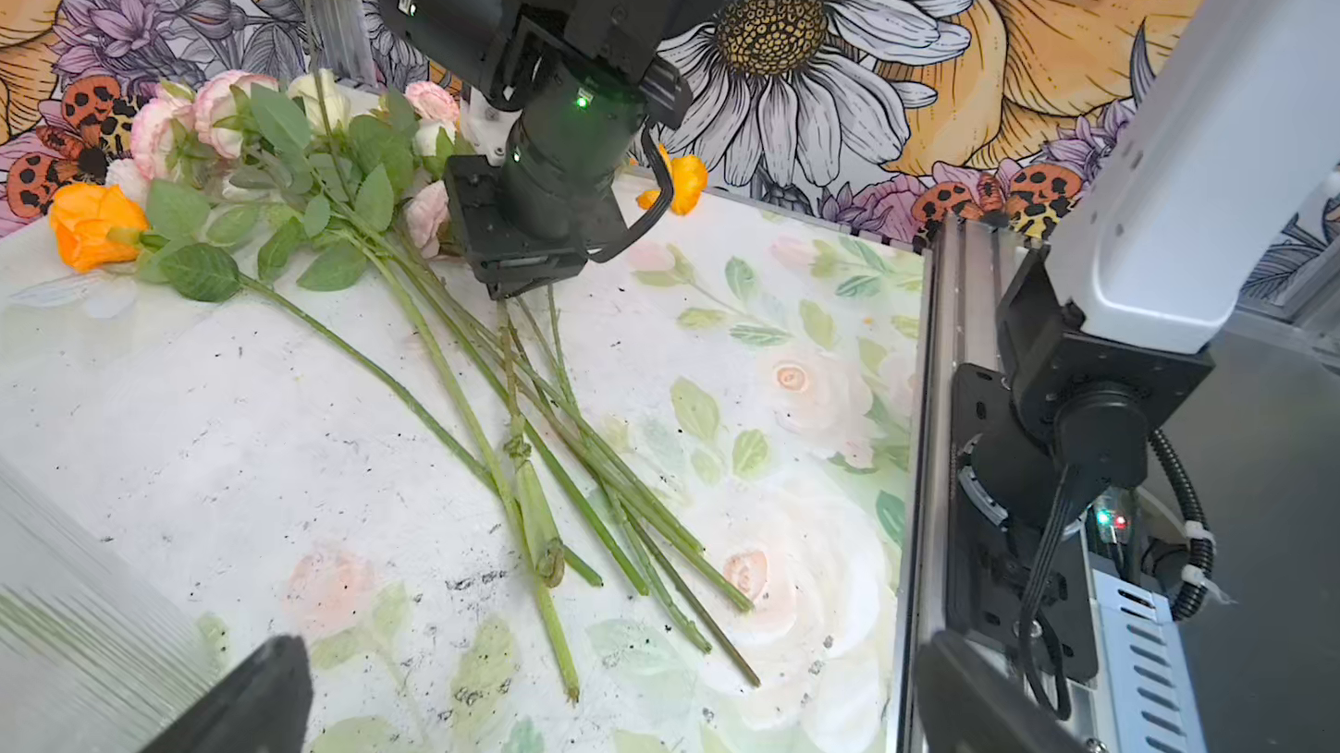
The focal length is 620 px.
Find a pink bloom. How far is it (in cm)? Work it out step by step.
Pixel: (424, 213)
Endpoints: (427, 186), (427, 257)
Span in the image = 257 - 186 = 71 px
Physical span ≈ 5.5 cm
Distance = focal length · physical span / span in the image = 620 · 5.5 / 71 = 48.0 cm
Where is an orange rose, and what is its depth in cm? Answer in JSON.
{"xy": [92, 210], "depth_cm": 46.3}
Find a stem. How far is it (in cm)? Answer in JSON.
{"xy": [264, 290], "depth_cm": 46.7}
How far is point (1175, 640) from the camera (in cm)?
33.4
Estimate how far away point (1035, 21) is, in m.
0.505
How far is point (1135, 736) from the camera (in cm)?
30.0
